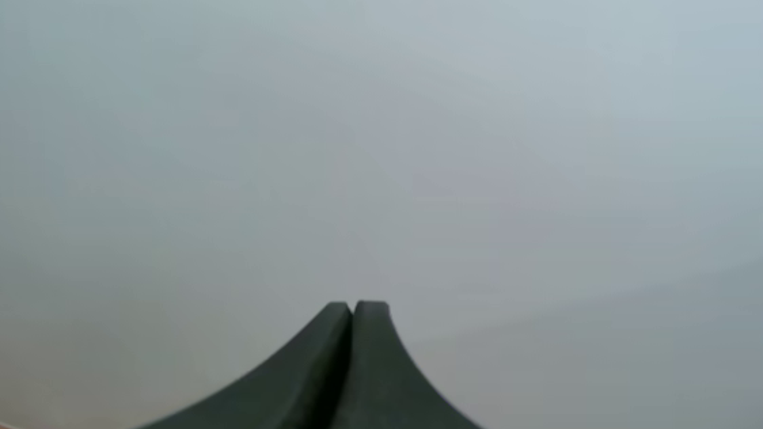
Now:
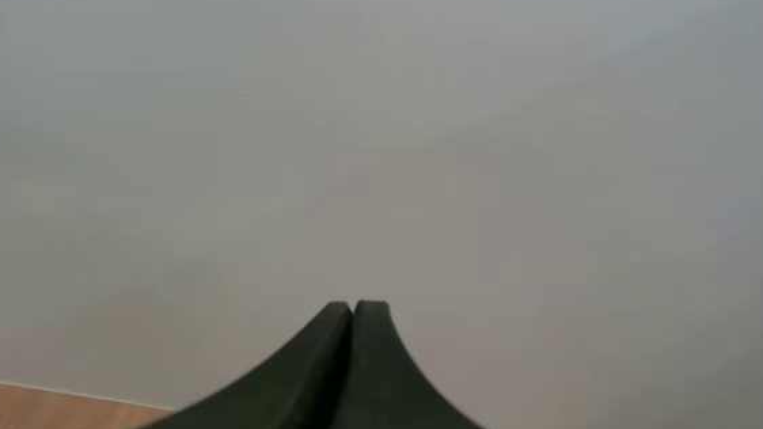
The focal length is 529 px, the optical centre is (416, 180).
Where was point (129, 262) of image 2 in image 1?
[206, 369]
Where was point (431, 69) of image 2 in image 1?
[438, 292]
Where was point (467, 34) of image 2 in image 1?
[465, 276]
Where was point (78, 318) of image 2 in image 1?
[157, 399]
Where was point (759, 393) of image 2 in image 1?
out of view
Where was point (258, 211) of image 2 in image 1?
hidden
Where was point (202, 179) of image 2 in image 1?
[271, 328]
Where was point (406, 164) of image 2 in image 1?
[414, 345]
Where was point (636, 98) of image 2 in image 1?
[575, 332]
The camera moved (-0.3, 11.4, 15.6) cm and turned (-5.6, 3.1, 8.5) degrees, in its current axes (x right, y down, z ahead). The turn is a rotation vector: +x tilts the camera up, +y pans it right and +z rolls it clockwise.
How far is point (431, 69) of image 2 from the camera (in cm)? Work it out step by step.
Match in image 1: (438, 292)
Lens distortion: small
Corrected for the turn = (438, 292) rotated by (5.6, -3.1, -8.5) degrees = (422, 237)
Parallax in y = 237 - 69 = 168 px
Pixels from centre = 237 - 180 = 57 px
Depth = (focal length * move down - pixels from centre * move ahead) / parallax = (529 * 11.4 - 57 * 15.6) / 168 = (6030.6 - 889.2) / 168 = 5141.4 / 168 = 30.6 cm
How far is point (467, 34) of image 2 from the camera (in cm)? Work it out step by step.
Match in image 1: (465, 276)
Lens distortion: small
Corrected for the turn = (465, 276) rotated by (5.6, -3.1, -8.5) degrees = (446, 217)
Parallax in y = 217 - 34 = 183 px
Pixels from centre = 217 - 180 = 37 px
Depth = (focal length * move down - pixels from centre * move ahead) / parallax = (529 * 11.4 - 37 * 15.6) / 183 = (6030.6 - 577.2) / 183 = 5453.4 / 183 = 29.8 cm
